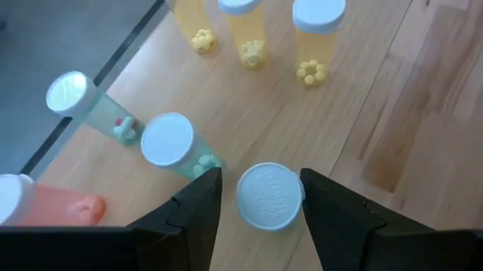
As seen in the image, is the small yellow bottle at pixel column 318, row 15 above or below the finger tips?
The small yellow bottle at pixel column 318, row 15 appears above the finger tips in the image.

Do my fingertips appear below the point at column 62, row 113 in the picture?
Yes.

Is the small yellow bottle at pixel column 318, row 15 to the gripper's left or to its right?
Going by the photo, right.

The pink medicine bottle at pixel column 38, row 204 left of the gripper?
Yes

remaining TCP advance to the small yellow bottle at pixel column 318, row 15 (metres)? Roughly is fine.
Approx. 0.04 metres.

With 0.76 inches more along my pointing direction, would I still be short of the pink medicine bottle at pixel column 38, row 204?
No

